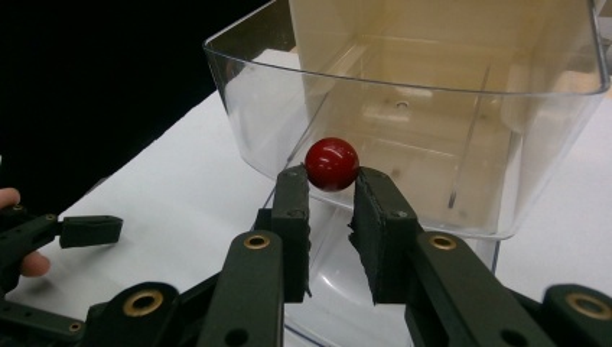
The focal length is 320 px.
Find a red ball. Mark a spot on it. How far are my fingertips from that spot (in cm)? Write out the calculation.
Where the fingertips would meet: at (330, 191), depth: about 11.2 cm
Red ball: at (332, 159), depth: about 10.2 cm
Forward = object depth - fingertip depth = 10.2 - 11.2 = -1.0 cm
Right of the fingertips: about 0.0 cm
Down from the fingertips: about -1.1 cm
Straight-line distance = sqrt(forward^2 + right^2 + down^2) = sqrt((-1.0)^2 + 0.0^2 + (-1.1)^2) = 1.5 cm
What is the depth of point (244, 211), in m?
0.276
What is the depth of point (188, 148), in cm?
35.0
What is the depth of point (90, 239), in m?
0.245
